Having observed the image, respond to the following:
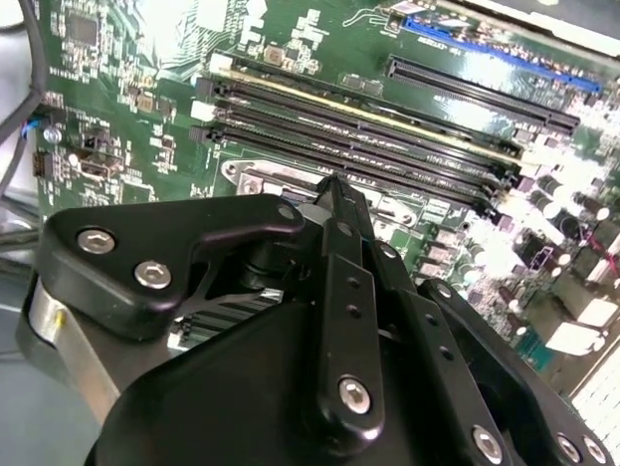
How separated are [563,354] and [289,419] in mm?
226

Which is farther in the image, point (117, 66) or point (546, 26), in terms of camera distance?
point (117, 66)

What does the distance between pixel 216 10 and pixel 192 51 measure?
0.067ft

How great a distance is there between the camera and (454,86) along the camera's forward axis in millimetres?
170

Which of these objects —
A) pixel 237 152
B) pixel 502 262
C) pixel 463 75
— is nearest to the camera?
pixel 463 75

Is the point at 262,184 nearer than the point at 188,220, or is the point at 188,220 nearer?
the point at 188,220

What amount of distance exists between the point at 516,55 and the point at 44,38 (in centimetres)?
20.3

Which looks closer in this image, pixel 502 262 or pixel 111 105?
pixel 111 105

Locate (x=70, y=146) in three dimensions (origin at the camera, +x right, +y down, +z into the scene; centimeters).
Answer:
(-12.0, -4.3, 19.7)

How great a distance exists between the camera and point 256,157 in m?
0.196

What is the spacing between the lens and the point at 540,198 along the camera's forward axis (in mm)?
202

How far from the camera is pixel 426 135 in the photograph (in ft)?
0.613

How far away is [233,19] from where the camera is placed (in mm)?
167

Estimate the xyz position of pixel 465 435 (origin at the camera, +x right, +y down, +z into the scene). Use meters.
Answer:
(0.026, 0.034, 0.066)

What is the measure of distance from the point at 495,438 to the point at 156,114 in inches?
7.26

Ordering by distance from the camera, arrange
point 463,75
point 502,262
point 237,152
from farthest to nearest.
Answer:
point 502,262 > point 237,152 > point 463,75

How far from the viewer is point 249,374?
0.070 metres

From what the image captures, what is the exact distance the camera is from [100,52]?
0.175 metres

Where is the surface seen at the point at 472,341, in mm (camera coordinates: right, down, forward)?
(44, 29, 106)

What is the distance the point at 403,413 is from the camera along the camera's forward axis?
75mm

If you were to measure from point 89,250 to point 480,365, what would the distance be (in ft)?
0.315

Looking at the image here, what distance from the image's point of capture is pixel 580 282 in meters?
0.209

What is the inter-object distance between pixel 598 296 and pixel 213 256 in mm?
202
